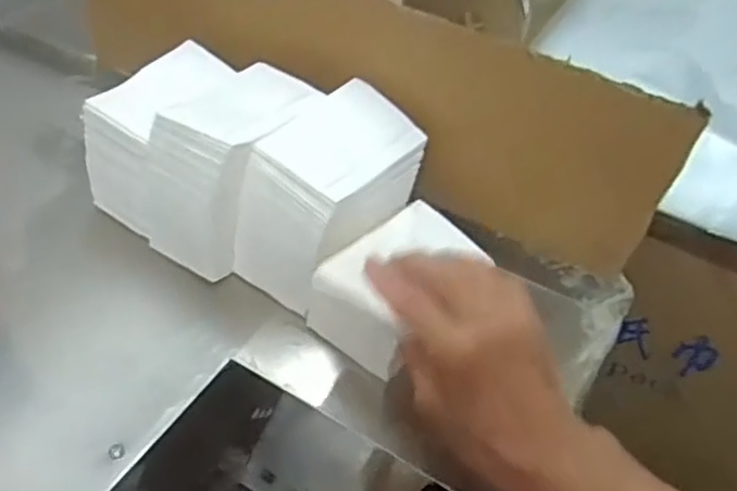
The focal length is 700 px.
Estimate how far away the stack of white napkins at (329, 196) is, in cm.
46.8
